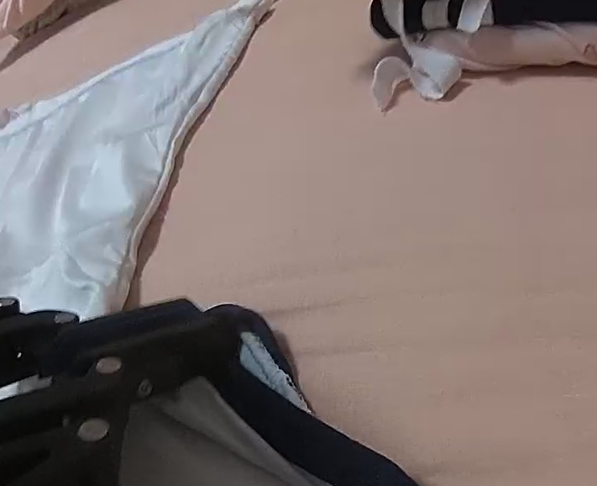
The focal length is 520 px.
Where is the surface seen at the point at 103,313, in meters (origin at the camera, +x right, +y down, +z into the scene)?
(-0.091, 0.028, 0.229)

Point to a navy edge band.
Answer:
(341,451)

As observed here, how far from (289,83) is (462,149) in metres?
0.133

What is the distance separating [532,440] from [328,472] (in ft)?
0.191

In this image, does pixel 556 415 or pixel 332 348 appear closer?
pixel 556 415

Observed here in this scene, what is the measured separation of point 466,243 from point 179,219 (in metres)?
0.144

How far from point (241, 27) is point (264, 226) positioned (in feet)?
0.772

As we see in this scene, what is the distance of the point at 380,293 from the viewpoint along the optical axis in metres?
0.181

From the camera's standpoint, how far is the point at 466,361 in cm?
15.1

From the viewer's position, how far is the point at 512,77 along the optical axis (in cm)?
23.4

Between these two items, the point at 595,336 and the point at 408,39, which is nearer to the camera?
the point at 595,336

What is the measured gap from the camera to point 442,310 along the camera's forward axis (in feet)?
0.545

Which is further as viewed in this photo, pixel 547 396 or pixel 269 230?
pixel 269 230

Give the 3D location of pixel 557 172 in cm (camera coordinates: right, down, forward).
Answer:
(9.9, -3.2, 18.6)

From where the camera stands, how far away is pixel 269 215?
0.761ft

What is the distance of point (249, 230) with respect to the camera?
0.231 metres

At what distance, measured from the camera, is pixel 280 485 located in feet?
0.469

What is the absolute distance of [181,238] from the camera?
248 millimetres
